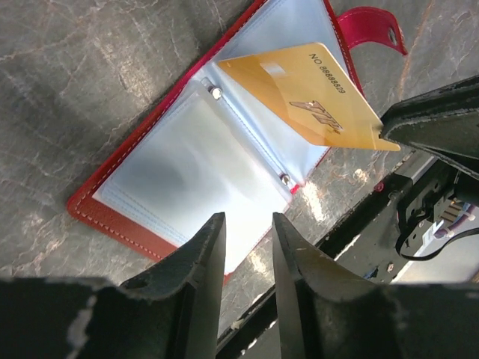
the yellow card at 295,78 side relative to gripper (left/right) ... right
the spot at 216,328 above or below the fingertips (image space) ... below
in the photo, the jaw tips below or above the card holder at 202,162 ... below
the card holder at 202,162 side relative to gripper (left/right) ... left
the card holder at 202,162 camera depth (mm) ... 155
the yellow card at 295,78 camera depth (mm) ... 131
